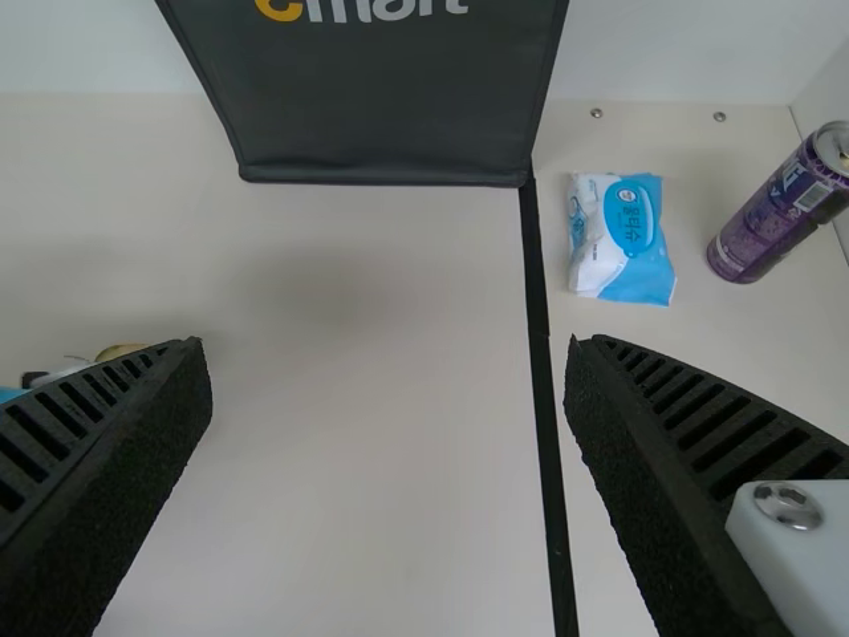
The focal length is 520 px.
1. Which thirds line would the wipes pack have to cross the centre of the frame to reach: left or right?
Left.
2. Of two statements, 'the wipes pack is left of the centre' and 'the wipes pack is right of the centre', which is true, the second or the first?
The second.
